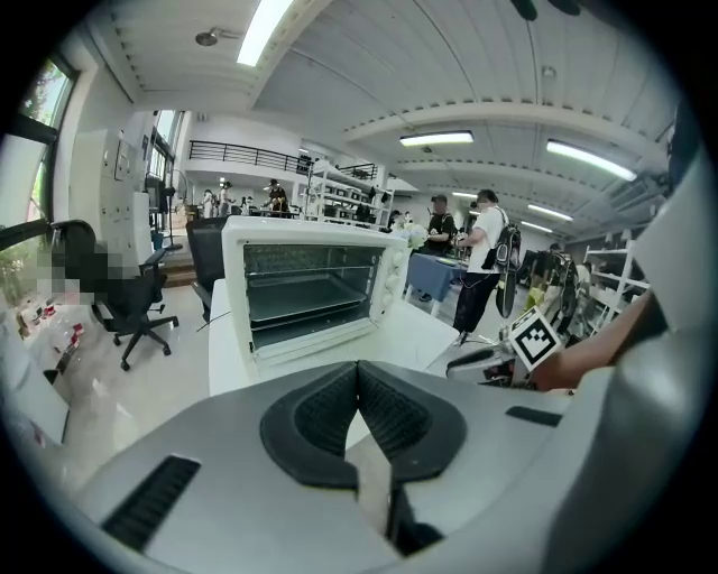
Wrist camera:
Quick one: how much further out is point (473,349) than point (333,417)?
5.2ft
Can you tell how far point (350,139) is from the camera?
9.3ft
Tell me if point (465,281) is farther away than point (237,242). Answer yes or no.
Yes
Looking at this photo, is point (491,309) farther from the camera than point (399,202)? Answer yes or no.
No
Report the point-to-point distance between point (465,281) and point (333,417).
6.1ft
